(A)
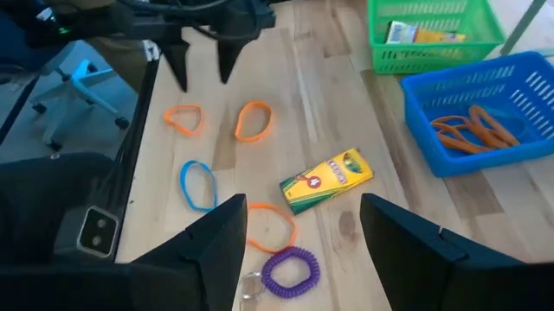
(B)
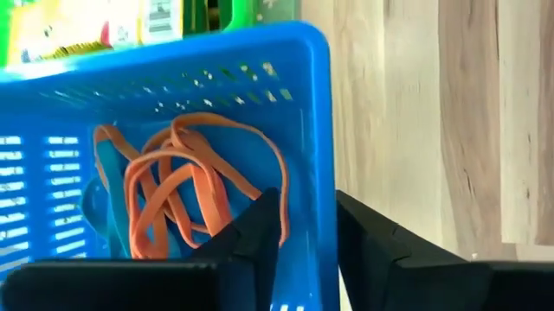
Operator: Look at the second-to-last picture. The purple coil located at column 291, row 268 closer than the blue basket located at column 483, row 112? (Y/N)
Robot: Y
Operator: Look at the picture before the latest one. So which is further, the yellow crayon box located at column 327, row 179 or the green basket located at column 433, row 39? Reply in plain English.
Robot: That would be the green basket.
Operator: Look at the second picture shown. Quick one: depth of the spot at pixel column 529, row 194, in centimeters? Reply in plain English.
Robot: It's roughly 22.2 cm from the lens.
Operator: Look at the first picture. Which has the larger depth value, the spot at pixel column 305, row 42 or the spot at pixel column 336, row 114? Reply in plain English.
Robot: The spot at pixel column 305, row 42, by depth.
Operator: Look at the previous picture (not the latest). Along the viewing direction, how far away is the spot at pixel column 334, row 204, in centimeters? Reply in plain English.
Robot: Approximately 30.0 cm.
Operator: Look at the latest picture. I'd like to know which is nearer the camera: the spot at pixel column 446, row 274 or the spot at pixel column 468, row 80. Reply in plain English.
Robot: Pretty sure it's the spot at pixel column 446, row 274.
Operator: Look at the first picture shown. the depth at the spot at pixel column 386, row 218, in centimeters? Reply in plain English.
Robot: The spot at pixel column 386, row 218 sits about 8.4 cm away.
